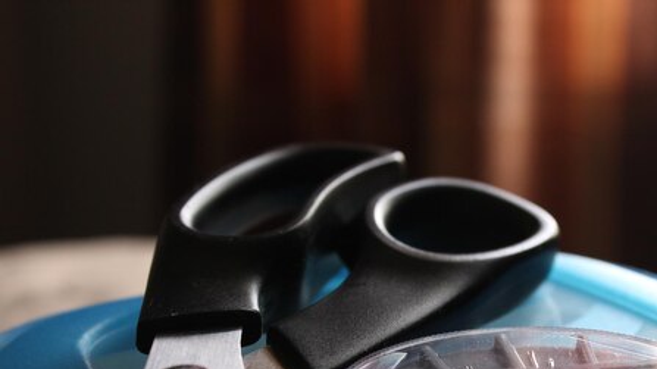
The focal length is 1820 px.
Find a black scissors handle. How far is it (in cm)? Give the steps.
Position in the image: (421, 277)
Opposite edges: (279, 359), (535, 206)
Size in the image = √((535 − 279)² + (359 − 206)²) = 298 px
True size ≈ 5.6 cm
Distance = focal length × true size / size in the image = 1820 × 5.6 / 298 = 34.2 cm
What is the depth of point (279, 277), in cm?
33.7
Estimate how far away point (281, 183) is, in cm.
39.3
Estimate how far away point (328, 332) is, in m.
0.31
